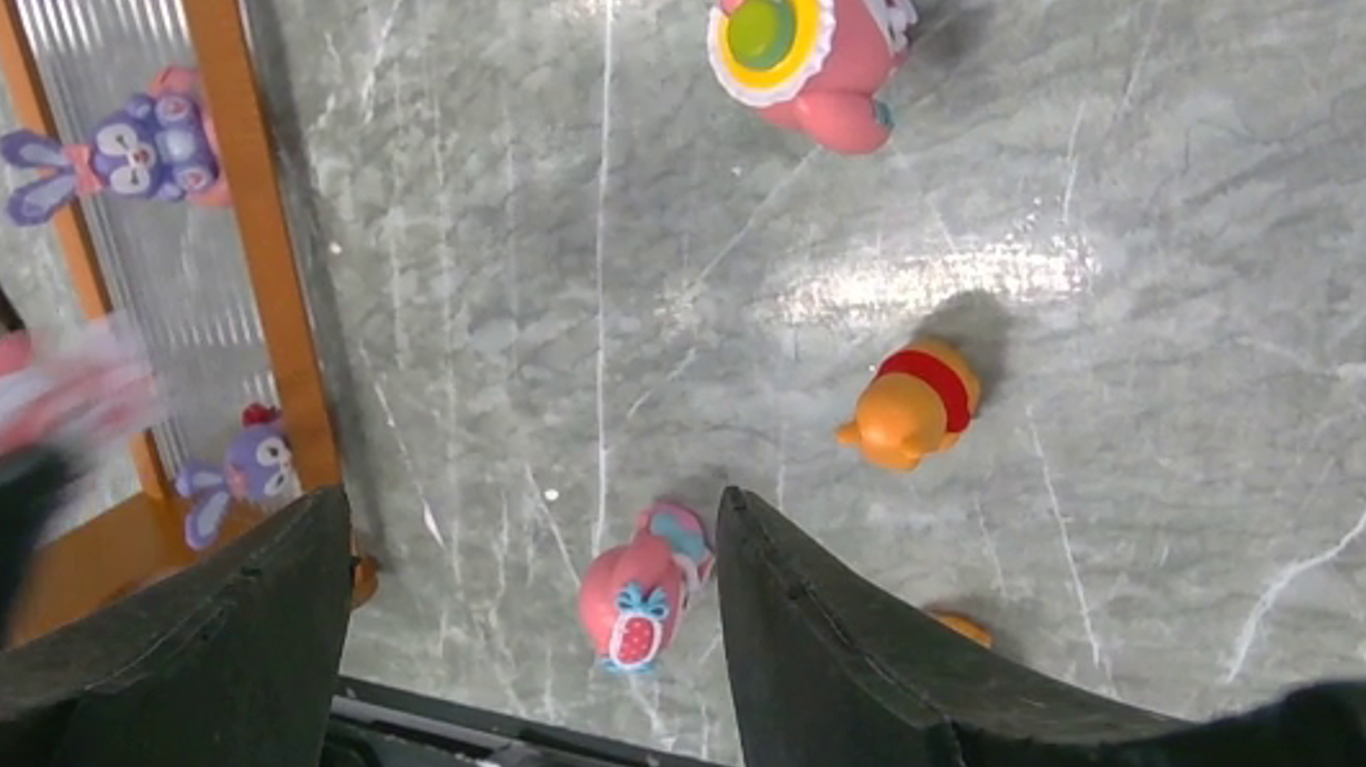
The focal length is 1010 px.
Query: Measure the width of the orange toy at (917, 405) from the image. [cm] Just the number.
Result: 3.0
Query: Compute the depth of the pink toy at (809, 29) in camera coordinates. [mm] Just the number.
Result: 223
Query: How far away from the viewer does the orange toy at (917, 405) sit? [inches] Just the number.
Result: 10.5
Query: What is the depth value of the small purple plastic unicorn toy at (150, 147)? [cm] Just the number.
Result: 42.6
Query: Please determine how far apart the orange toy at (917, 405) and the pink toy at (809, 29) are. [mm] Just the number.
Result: 103
